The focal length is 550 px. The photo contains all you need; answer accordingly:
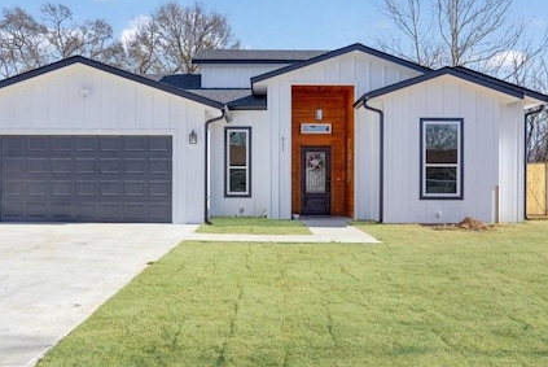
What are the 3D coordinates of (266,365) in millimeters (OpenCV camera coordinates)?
(-50, 1131, 3423)

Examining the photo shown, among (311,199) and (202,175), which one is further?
(311,199)

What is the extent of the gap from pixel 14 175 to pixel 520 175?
40.1 ft

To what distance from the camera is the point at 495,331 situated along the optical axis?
13.7 feet

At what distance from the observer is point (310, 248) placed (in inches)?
342

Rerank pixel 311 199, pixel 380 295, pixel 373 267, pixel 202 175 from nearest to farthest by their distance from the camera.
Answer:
pixel 380 295
pixel 373 267
pixel 202 175
pixel 311 199

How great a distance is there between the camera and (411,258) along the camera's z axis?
7.65 m

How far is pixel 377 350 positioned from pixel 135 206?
10130mm

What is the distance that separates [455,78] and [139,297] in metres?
10.0

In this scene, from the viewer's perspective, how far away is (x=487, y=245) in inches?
363

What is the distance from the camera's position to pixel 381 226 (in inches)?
483

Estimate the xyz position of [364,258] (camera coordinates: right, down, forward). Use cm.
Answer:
(124, 103, 764)

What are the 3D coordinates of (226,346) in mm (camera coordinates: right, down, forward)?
(-329, 1118, 3748)

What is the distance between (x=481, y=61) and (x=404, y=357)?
22.7 meters

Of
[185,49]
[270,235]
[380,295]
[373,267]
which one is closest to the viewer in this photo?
[380,295]

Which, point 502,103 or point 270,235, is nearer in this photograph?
point 270,235

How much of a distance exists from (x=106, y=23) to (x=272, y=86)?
76.4ft

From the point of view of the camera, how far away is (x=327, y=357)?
141 inches

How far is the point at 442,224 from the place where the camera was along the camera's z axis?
12.6 meters

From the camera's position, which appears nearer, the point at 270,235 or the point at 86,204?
the point at 270,235

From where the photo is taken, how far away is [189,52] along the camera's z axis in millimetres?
32571

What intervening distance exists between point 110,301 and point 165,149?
829cm

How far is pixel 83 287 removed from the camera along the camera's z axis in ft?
18.7
